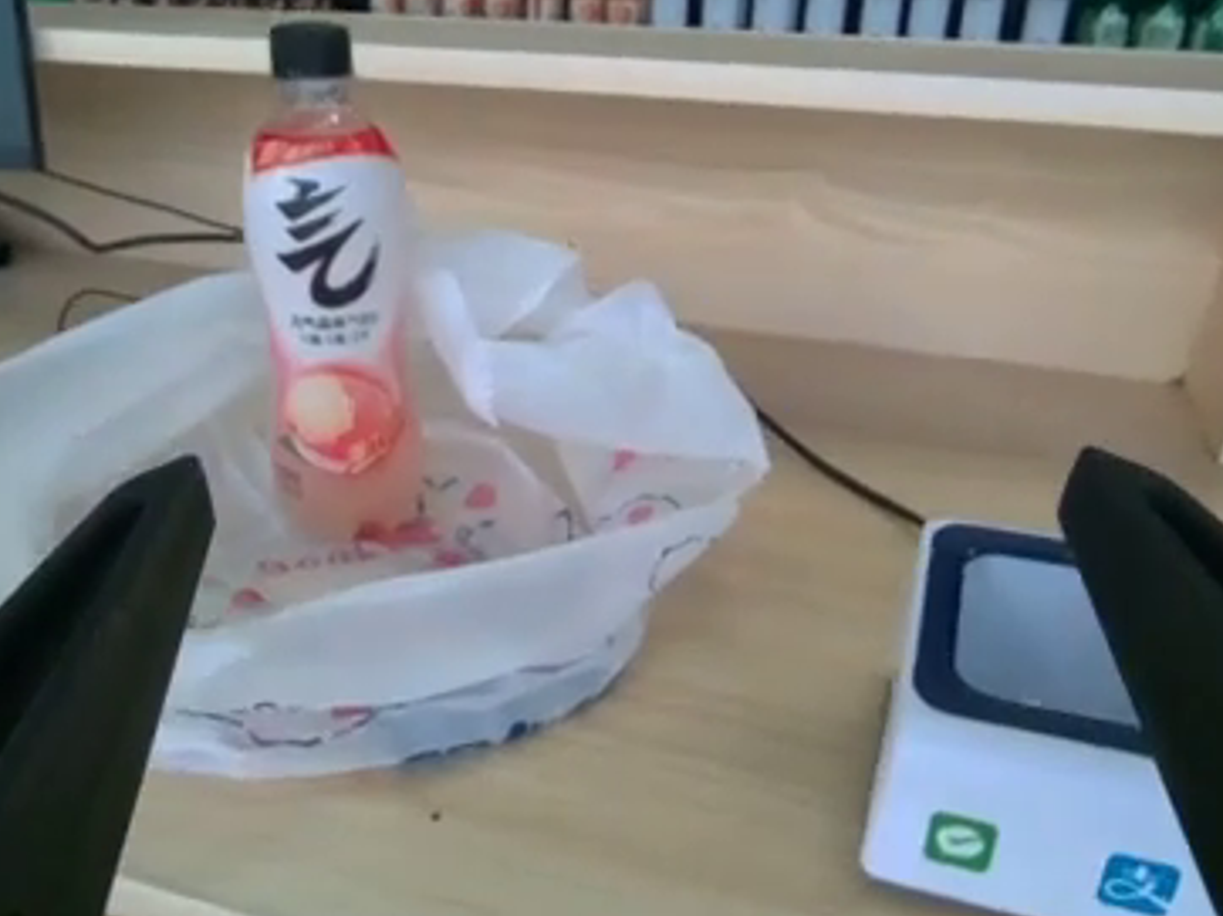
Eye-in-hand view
3D dist the bottle at (332, 234) to the bag at (383, 650): 166 mm
object width the bottle at (332, 234): 58 mm
estimated depth of the bottle at (332, 234): 421 mm
est. length of the bottle at (332, 234): 204 mm
the bag at (383, 650) distance to camera: 360 mm
